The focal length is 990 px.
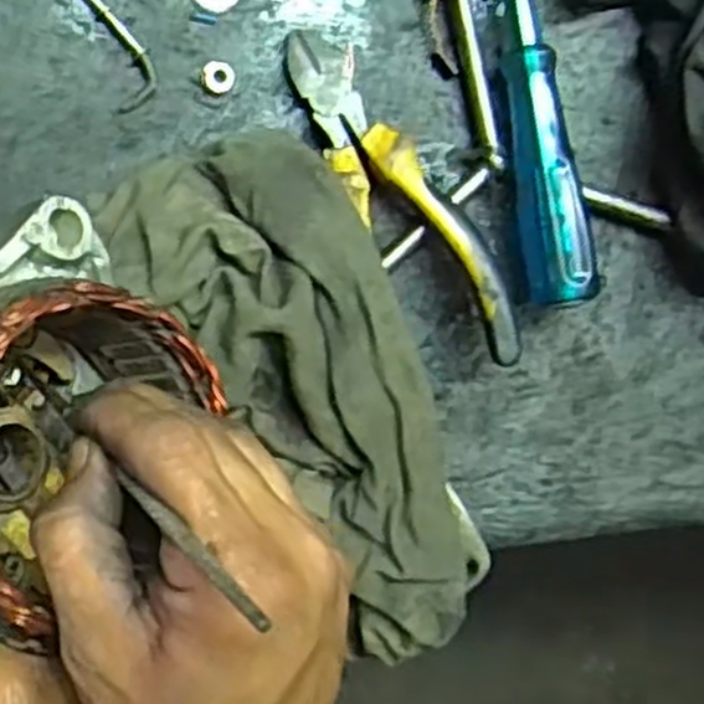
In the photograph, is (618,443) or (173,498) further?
(618,443)

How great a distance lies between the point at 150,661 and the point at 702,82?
29.8 centimetres

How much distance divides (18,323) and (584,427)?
0.873ft

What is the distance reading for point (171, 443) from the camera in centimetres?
27.3

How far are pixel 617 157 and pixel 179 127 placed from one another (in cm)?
19.0

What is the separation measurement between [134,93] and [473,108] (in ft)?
0.47

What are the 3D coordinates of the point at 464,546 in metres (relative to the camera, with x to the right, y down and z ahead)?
(0.046, 0.083, 0.445)

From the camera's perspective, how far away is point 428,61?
426mm

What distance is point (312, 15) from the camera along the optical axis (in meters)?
0.41

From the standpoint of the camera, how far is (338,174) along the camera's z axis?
15.65 inches

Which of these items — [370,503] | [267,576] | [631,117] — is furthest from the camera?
[631,117]

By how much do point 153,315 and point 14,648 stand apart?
11.4 cm

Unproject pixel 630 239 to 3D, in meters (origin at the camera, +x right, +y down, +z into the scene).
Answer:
(0.118, -0.050, 0.453)

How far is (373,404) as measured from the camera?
15.64 inches

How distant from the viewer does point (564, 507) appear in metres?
0.46

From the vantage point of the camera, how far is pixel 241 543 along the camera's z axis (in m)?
0.26

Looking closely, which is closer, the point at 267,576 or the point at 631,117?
the point at 267,576

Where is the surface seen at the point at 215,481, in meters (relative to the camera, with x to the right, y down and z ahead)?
(-0.038, 0.035, 0.273)

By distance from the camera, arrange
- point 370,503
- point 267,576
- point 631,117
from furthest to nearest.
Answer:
1. point 631,117
2. point 370,503
3. point 267,576

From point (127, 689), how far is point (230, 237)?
7.03 inches

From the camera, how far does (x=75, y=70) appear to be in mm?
392

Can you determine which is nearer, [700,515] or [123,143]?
[123,143]

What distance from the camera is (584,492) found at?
0.46m
